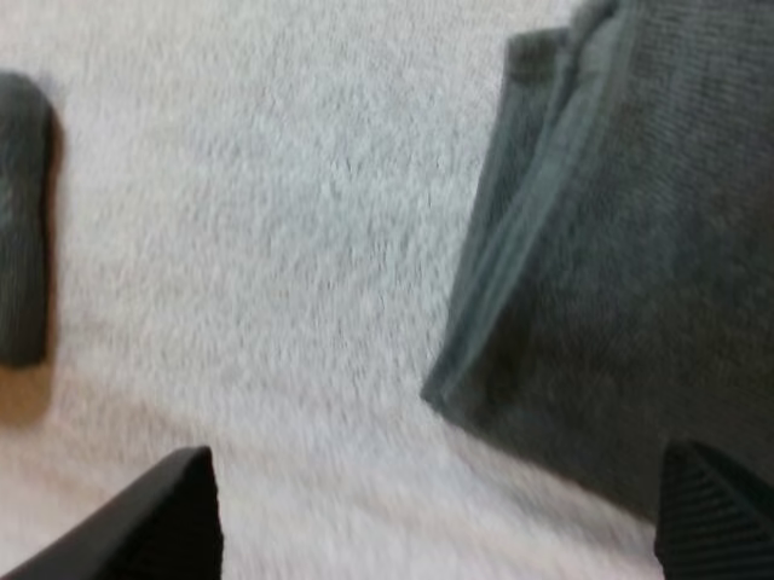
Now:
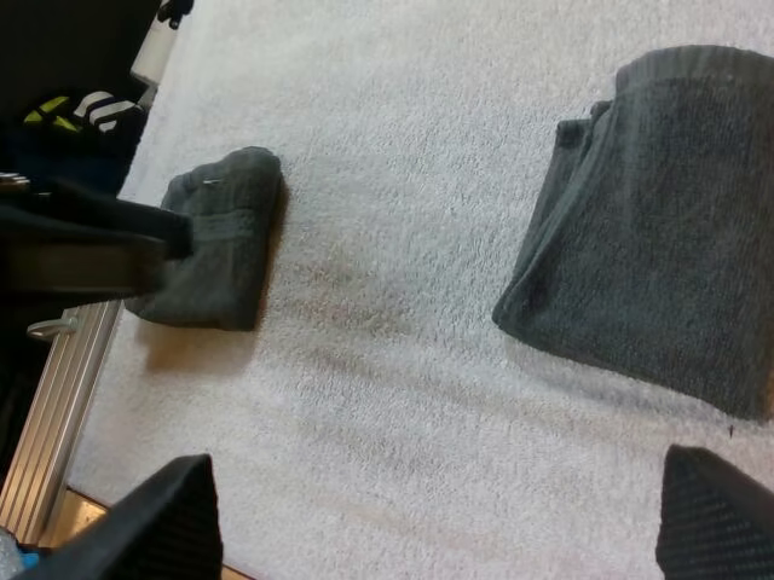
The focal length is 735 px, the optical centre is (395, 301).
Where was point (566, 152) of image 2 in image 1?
[525, 94]
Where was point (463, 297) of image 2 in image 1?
[367, 341]
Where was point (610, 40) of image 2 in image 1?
out of view
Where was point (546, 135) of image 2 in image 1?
[483, 55]
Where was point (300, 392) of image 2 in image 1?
[128, 467]
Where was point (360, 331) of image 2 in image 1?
[208, 382]
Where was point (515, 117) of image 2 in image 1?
[426, 19]
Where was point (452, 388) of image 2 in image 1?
[363, 493]
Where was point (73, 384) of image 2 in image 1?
out of view
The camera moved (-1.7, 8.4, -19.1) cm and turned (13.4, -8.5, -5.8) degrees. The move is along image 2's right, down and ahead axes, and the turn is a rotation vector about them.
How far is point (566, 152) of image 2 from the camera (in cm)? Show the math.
Same point in image 1: (525, 94)
Lens distortion: small
Without the rotation = (525, 94) rotated by (-13.4, 8.5, 5.8) degrees = (647, 286)
Shift in y = 286 - 152 = 134 px
Pixels from centre = 286 - 301 = -15 px
Depth = (focal length * move down - pixels from centre * move ahead) / shift = (735 * 8.4 - (-15) * (-19.1)) / 134 = (6174 - 286.5) / 134 = 5887.5 / 134 = 43.9 cm
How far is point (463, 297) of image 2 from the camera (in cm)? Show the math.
Same point in image 1: (367, 341)
Lens distortion: small
Without the rotation = (367, 341) rotated by (-13.4, 8.5, 5.8) degrees = (465, 522)
Shift in y = 522 - 297 = 225 px
Pixels from centre = 522 - 301 = 221 px
Depth = (focal length * move down - pixels from centre * move ahead) / shift = (735 * 8.4 - 221 * (-19.1)) / 225 = (6174 - (-4221.1)) / 225 = 10395.1 / 225 = 46.2 cm
